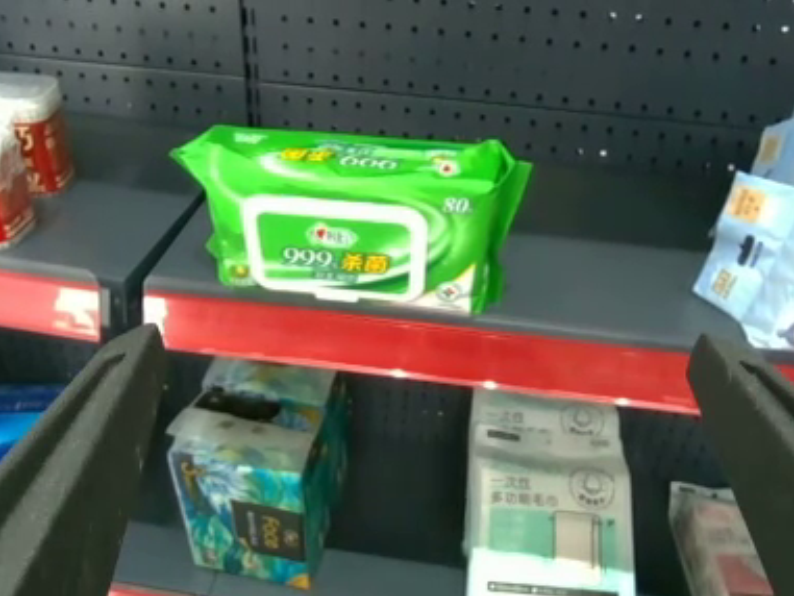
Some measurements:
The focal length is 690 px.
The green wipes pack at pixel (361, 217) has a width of 4.1 inches.
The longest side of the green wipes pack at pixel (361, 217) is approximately 7.3 inches.
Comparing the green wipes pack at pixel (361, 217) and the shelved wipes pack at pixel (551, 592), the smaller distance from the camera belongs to the green wipes pack.
